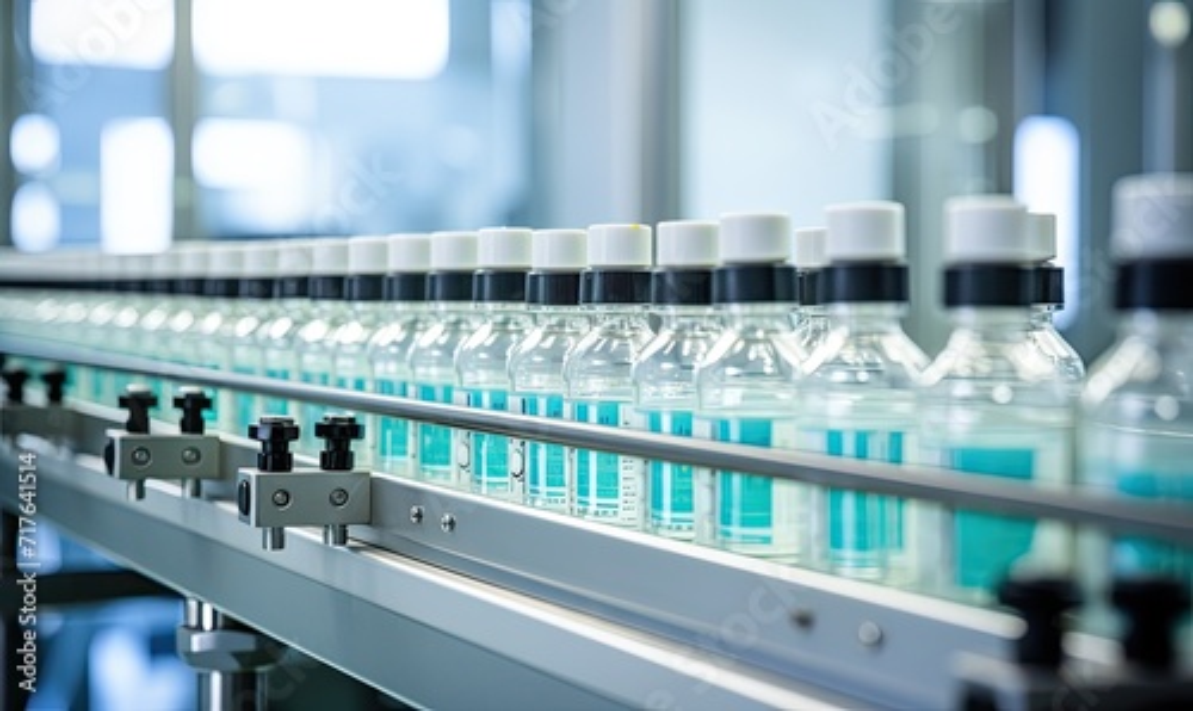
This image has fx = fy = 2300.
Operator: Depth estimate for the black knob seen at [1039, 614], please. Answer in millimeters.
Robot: 633 millimeters.
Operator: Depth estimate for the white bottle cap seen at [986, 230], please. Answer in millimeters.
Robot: 722 millimeters.
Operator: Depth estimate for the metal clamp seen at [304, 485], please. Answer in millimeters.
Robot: 1042 millimeters.
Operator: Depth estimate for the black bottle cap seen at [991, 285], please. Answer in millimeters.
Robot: 724 millimeters.
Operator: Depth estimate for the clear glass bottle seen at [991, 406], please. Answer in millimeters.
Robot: 767 millimeters.
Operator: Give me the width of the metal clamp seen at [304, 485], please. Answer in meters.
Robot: 0.060 meters or so.
